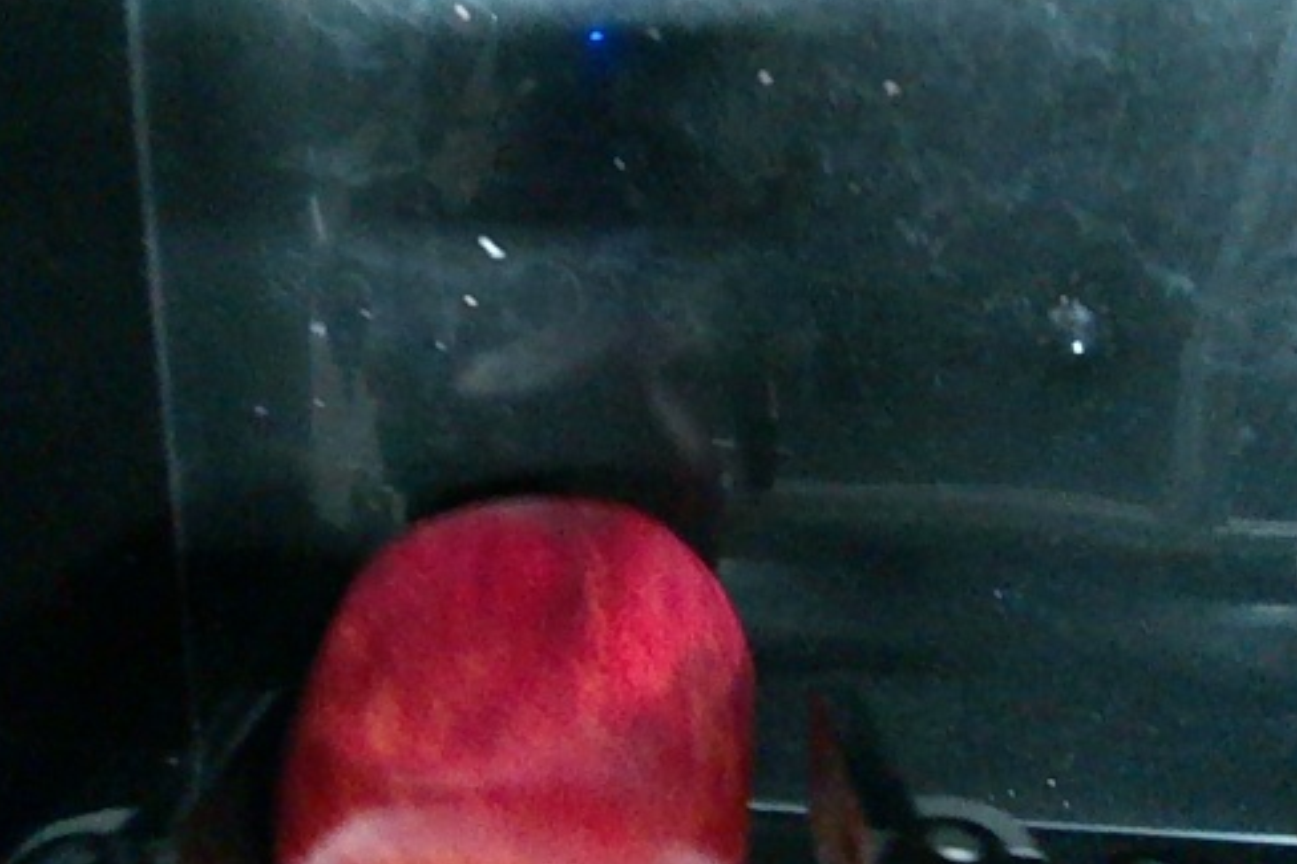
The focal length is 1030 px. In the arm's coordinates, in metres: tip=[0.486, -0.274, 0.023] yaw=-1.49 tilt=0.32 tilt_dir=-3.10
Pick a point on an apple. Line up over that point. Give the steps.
Apple: pixel (516, 735)
Spot straight below the gripper: (558, 623)
Offset right in the image ≈ -0.001 m
Offset up in the image ≈ 0.027 m (as if seen from straight overhead; perspective puts the point's pixel below the landing spot)
Image right, in the arm's axes = (cos(yaw), sin(yaw)) = (cos(-1.49), sin(-1.49)) = (0.081, -0.997)
Image up, in the arm's axes = (-sin(yaw), cos(yaw)) = (0.997, 0.081)
Move = offset right × image right + offset up × image up = -0.001 × (0.081, -0.997) + 0.027 × (0.997, 0.081) = (0.027, 0.003) m
Goal = tip + move = (0.486, -0.274) + (0.027, 0.003) = (0.513, -0.271) m
Length of the move = √(0.027² + 0.003²) = 0.027 m
Lined up before moving (within 0.02 m)? 0.027 ≥ 0.02, so no
